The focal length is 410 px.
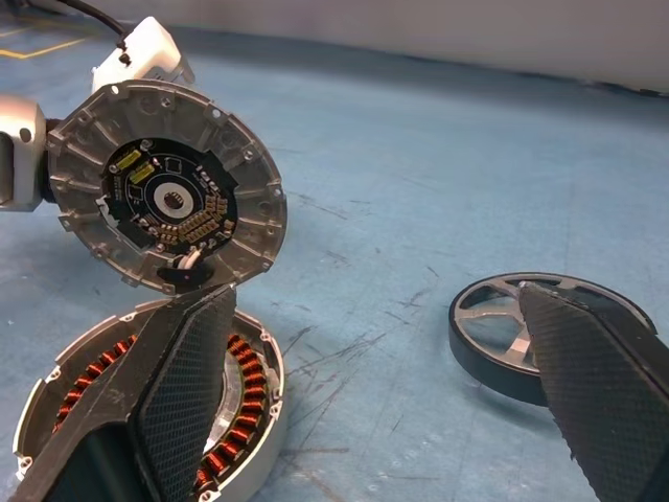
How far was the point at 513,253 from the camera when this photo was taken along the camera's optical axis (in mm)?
260

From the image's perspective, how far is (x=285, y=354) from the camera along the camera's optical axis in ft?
0.695

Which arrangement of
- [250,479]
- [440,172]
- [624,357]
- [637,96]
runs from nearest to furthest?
[624,357]
[250,479]
[440,172]
[637,96]

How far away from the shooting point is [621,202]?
0.982 feet

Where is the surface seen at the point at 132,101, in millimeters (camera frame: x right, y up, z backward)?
(-70, 53, -144)

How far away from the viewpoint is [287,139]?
15.29 inches

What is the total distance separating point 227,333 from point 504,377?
0.448 feet

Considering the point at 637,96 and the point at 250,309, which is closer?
the point at 250,309

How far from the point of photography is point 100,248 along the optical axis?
0.177m

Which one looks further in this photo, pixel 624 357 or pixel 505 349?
pixel 505 349

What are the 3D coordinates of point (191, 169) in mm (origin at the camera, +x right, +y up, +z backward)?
(-55, 33, -163)

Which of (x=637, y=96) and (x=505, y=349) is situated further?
(x=637, y=96)

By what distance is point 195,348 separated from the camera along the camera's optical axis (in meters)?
0.078

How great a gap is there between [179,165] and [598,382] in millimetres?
150

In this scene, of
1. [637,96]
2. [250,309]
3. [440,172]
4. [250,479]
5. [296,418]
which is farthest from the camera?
[637,96]

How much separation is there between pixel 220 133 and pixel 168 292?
0.081 metres

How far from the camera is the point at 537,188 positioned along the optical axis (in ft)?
1.033

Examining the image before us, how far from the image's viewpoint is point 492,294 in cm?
22.4

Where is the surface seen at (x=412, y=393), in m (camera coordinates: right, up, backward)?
(0.037, -0.064, -0.190)

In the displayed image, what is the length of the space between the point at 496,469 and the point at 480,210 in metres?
0.179

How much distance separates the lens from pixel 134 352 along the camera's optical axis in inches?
2.69

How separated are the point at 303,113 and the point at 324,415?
33.0cm
